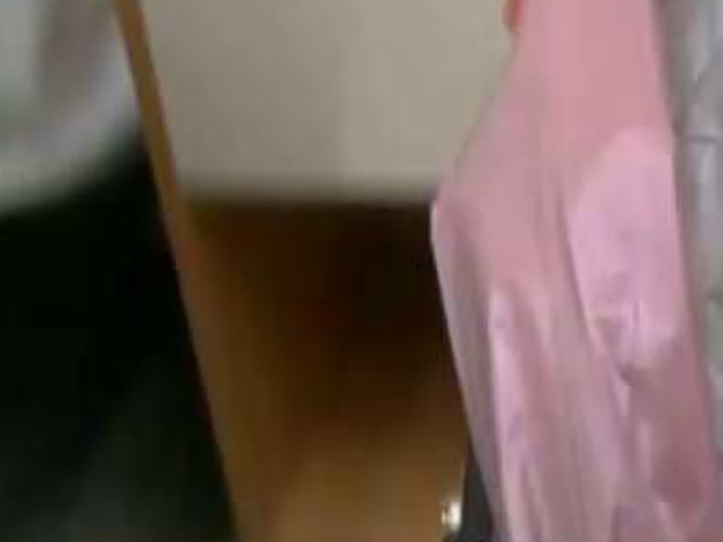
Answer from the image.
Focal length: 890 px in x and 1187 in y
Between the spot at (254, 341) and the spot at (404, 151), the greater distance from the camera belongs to the spot at (254, 341).
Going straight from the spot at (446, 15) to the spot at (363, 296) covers 35.4 centimeters.
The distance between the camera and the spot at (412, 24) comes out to 39.2 centimeters.
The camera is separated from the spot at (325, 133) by 43.1 centimeters.
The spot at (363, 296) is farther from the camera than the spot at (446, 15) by 33.8 centimeters.
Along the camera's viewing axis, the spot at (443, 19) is 38.5 centimeters out.
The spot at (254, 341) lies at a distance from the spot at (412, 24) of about 21.6 centimeters.
